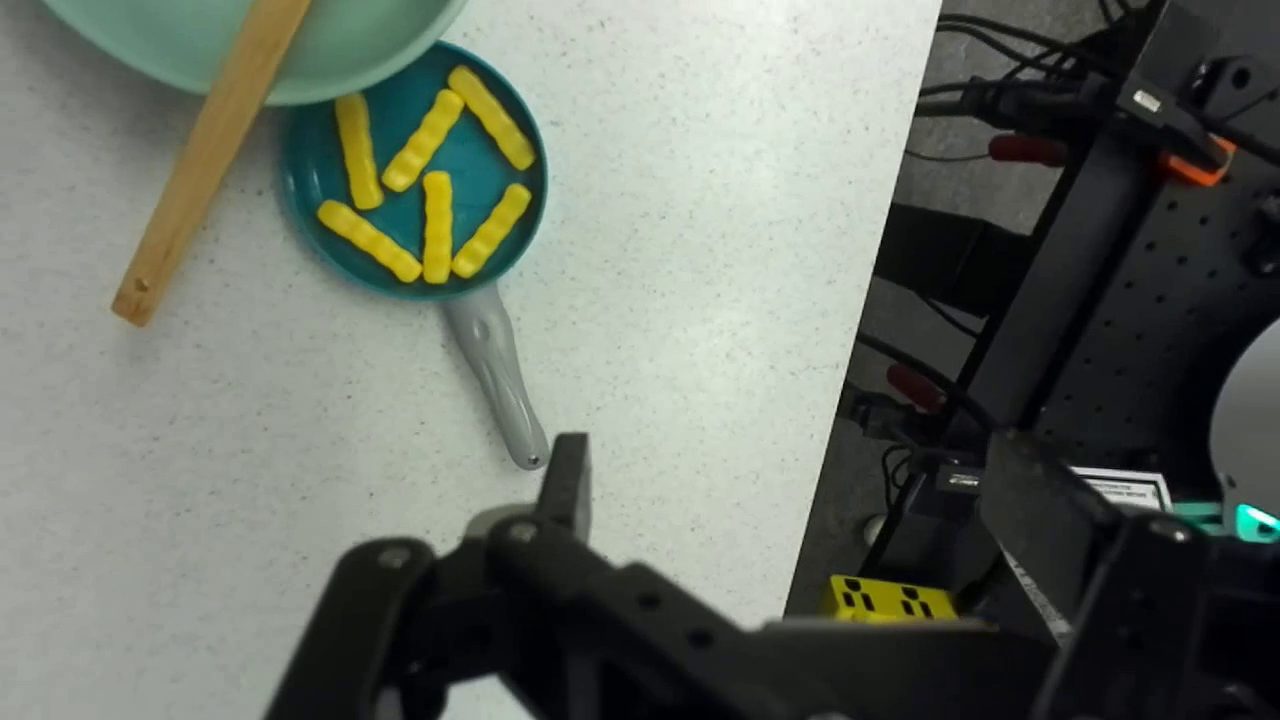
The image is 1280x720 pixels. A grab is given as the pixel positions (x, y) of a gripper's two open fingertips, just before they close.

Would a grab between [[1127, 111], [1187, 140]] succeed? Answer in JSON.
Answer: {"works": false, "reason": "too_narrow"}

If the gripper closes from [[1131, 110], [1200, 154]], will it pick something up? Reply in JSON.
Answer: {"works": false, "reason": "too_narrow"}

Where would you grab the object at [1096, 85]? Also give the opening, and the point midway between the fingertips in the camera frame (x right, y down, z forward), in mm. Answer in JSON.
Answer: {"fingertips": [[1134, 162], [1181, 89]], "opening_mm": 43, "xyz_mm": [286, -131, 409]}

